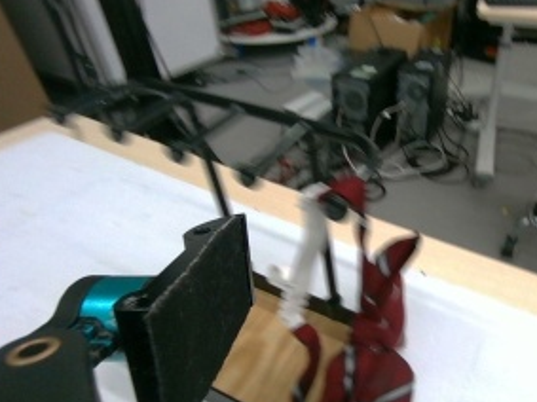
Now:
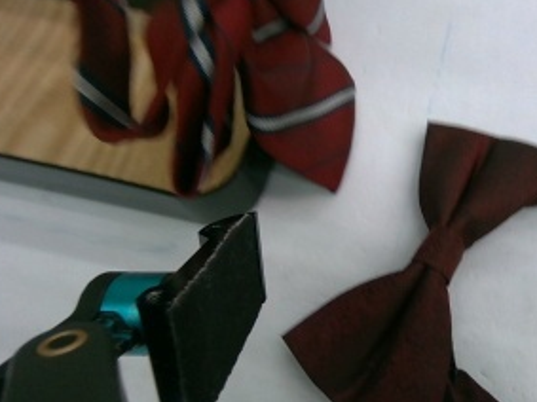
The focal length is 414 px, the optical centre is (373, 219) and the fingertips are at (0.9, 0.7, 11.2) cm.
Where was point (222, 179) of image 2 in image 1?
out of view
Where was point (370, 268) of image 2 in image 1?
out of view
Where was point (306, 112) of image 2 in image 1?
[385, 398]
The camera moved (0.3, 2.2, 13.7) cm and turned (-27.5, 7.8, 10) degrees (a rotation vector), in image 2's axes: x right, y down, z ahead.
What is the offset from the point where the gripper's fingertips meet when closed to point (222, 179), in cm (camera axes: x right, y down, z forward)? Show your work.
Same point in image 1: out of view, so can't triangulate
Depth: about 14.2 cm
Right of the camera = (x - centre x) * depth / focal length = (222 - 373) * 14.2 / 414 = -5.2 cm
Down from the camera = (y - centre y) * depth / focal length = (179 - 219) * 14.2 / 414 = -1.4 cm
From the fingertips = (right, down, depth) - fingertips = (-5.2, -1.4, 14.2) - (0.9, 0.7, 11.2) = (-6.1, -2.1, 3.0) cm
Would the fingertips close on that exact spot? no
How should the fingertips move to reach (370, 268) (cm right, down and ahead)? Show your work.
Same point in image 1: out of view, so can't triangulate
Depth: about 16.0 cm
Right of the camera = (x - centre x) * depth / focal length = (370 - 373) * 16.0 / 414 = -0.1 cm
Down from the camera = (y - centre y) * depth / focal length = (268 - 219) * 16.0 / 414 = 1.9 cm
From the fingertips = (right, down, depth) - fingertips = (-0.1, 1.9, 16.0) - (0.9, 0.7, 11.2) = (-1.0, 1.2, 4.8) cm
Would the fingertips close on that exact spot? no
